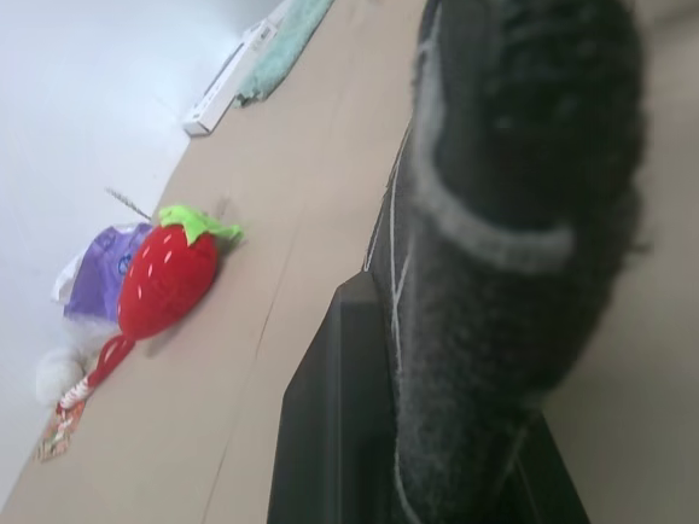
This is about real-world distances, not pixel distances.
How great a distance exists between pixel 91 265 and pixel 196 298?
0.583 ft

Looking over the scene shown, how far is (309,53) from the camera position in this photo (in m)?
0.499

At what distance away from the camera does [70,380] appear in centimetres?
46.7

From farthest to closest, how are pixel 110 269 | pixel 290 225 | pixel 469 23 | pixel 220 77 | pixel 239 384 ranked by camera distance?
pixel 220 77 → pixel 110 269 → pixel 290 225 → pixel 239 384 → pixel 469 23

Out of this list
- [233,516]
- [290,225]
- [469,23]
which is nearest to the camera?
[469,23]

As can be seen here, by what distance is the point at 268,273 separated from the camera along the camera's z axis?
12.25 inches

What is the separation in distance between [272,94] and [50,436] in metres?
0.411

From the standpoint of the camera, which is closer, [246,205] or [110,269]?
[246,205]

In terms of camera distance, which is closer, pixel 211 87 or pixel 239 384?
pixel 239 384

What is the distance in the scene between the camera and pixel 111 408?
39.2 cm

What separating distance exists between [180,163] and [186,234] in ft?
1.246

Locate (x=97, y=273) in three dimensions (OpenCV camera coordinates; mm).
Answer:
(-249, 11, 466)

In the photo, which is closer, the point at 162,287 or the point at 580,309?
the point at 580,309

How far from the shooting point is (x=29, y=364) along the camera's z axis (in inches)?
20.02

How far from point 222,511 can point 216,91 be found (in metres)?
0.561

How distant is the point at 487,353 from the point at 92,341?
1.673 ft

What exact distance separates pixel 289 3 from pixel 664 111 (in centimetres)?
66.4

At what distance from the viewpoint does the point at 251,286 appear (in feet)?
1.048

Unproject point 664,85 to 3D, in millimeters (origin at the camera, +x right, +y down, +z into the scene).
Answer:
(106, -60, 160)

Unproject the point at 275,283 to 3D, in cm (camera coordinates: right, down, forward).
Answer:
(-4.6, 1.3, 29.6)

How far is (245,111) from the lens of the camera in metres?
0.565

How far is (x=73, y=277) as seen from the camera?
1.481ft

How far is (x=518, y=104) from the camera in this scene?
4.0 centimetres
